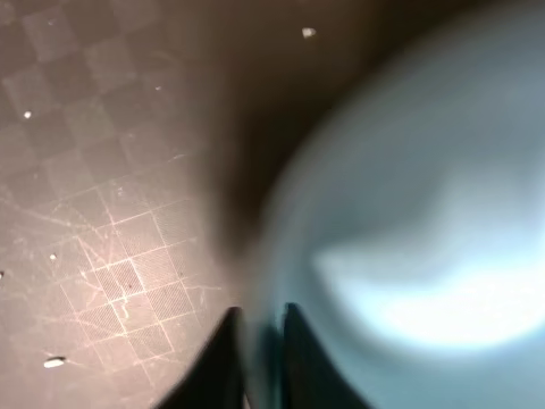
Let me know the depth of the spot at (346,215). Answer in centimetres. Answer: That's 11.5 centimetres.
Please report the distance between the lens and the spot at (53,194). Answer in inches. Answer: It's roughly 4.3 inches from the lens.
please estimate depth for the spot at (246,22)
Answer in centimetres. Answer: The spot at (246,22) sits about 10.2 centimetres away.
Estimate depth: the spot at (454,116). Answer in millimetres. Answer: That's 111 millimetres.
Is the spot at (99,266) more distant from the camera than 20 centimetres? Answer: no
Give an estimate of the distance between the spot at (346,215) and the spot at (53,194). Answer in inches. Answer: It's about 3.6 inches.
